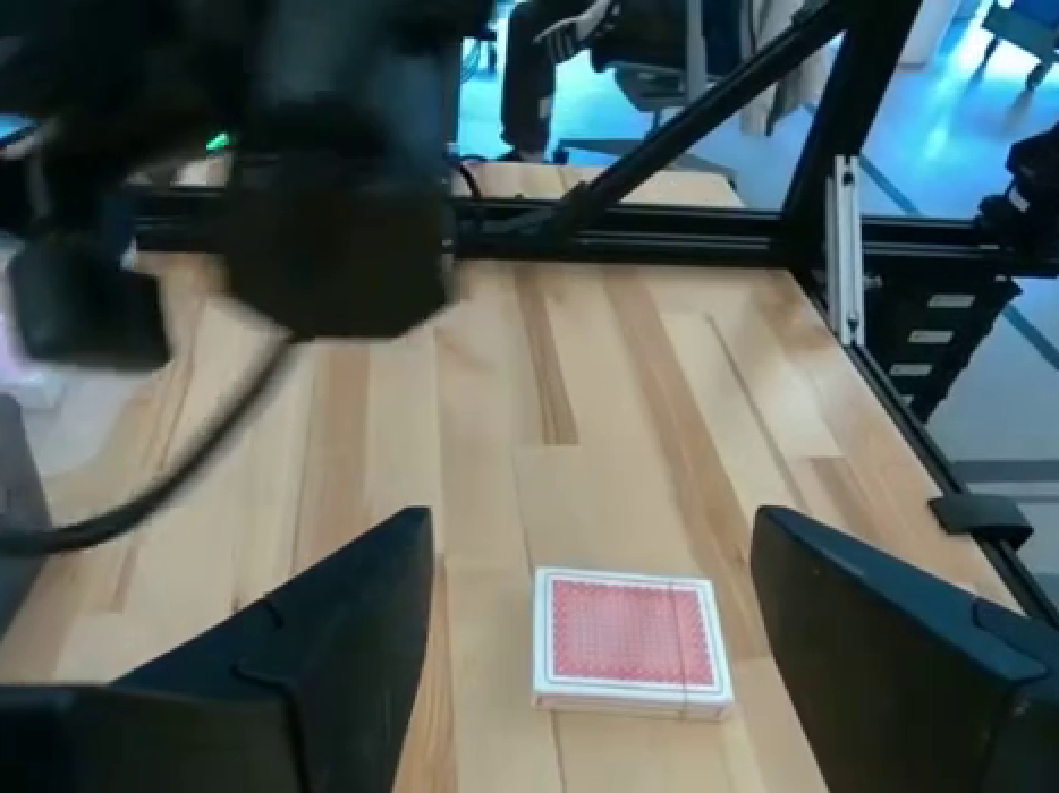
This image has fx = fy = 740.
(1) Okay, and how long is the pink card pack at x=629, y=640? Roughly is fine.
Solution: 9 cm
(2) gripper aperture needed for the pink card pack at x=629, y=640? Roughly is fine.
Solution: 6 cm
